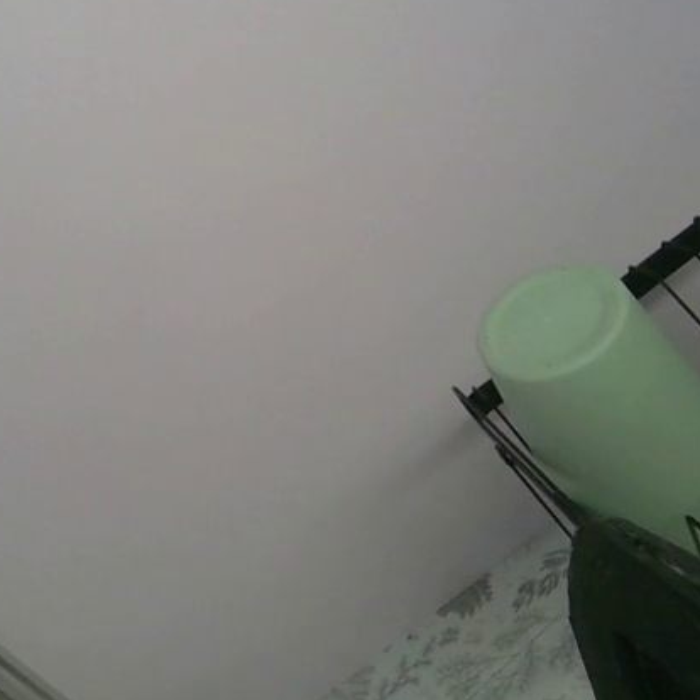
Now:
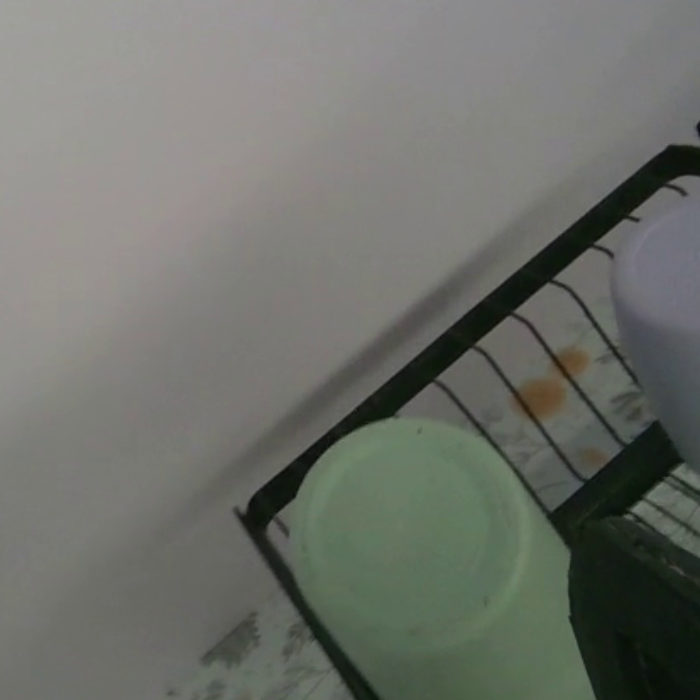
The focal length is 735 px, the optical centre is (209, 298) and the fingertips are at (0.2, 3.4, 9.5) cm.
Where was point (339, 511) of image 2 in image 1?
[509, 318]
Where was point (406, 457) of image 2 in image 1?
[555, 284]
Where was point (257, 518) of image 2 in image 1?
[480, 403]
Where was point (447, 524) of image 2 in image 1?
[576, 311]
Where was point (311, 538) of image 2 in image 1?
[491, 333]
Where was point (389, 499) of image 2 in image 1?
[542, 306]
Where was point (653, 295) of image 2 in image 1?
out of view
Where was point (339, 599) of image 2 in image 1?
[504, 362]
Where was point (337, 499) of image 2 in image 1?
[508, 313]
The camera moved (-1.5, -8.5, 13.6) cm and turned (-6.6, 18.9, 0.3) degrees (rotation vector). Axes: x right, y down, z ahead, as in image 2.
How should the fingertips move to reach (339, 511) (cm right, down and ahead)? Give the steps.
Match in image 1: (509, 318)
Lens distortion: small
Without the rotation = (509, 318) rotated by (6.6, -18.9, -0.3) degrees = (252, 233)
Disparity in y = 233 - 511 = -278 px
Pixels from centre = 233 - 298 = -65 px
Depth = (focal length × move down - pixels from centre × move ahead) / disparity = (735 × (-8.5) - (-65) × 13.6) / (-278) = (-6247.5 - (-884)) / (-278) = -5363.5 / (-278) = 19.3 cm
Right of the camera = (x - centre x) × depth / focal length = (339 - 209) × 19.3 / 735 = 3.4 cm
Down from the camera = (y - centre y) × depth / focal length = (511 - 298) × 19.3 / 735 = 5.6 cm
Offset = (right, down, depth) - fingertips = (3.4, 5.6, 19.3) - (0.2, 3.4, 9.5) = (3.2, 2.2, 9.8) cm
Between the fingers? no
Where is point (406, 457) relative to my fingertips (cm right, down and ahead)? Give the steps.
Match in image 1: (555, 284)
Lens distortion: small
Without the rotation = (555, 284) rotated by (6.6, -18.9, -0.3) degrees = (291, 202)
Disparity in y = 202 - 457 = -255 px
Pixels from centre = 202 - 298 = -96 px
Depth = (focal length × move down - pixels from centre × move ahead) / disparity = (735 × (-8.5) - (-96) × 13.6) / (-255) = (-6247.5 - (-1305.6)) / (-255) = -4941.9 / (-255) = 19.4 cm
Right of the camera = (x - centre x) × depth / focal length = (406 - 209) × 19.4 / 735 = 5.2 cm
Down from the camera = (y - centre y) × depth / focal length = (457 - 298) × 19.4 / 735 = 4.2 cm
Offset = (right, down, depth) - fingertips = (5.2, 4.2, 19.4) - (0.2, 3.4, 9.5) = (5.0, 0.8, 9.9) cm
Between the fingers? no
